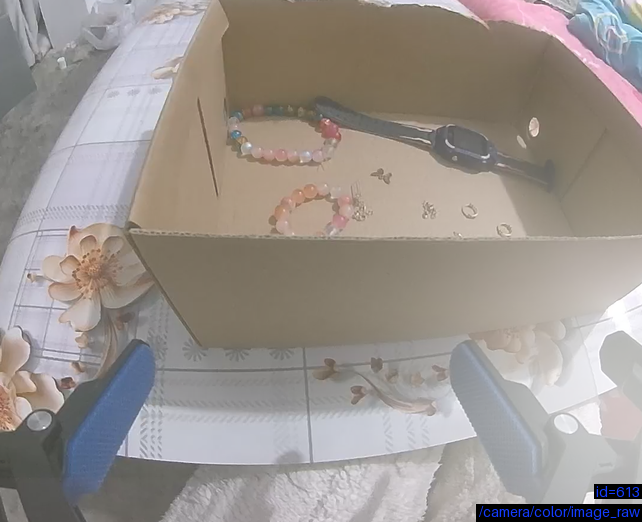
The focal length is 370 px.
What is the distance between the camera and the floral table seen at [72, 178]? 25.2 centimeters
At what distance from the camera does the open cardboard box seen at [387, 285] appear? 13.6 centimeters
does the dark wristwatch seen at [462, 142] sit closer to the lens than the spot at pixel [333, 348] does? no
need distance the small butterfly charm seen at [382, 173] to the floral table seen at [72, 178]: 25.8 centimeters
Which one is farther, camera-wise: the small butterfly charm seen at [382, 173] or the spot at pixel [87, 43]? the spot at pixel [87, 43]
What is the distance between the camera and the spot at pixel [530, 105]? 30.1 centimeters
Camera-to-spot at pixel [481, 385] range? 8.8 centimeters
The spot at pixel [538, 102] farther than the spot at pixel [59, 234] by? 6.6 centimeters
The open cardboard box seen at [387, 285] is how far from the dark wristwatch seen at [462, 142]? 20.7 centimeters
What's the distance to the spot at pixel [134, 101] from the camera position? 31.2 centimeters
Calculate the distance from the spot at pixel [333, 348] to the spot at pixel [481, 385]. 12.3 centimeters
